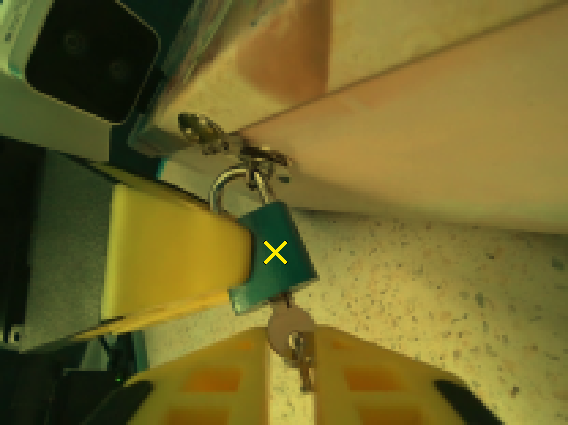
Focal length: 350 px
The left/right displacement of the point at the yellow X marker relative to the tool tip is 0.4 cm left.
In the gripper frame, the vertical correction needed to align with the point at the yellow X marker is 2.2 cm up.
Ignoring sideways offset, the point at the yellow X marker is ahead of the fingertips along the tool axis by 1.1 cm.
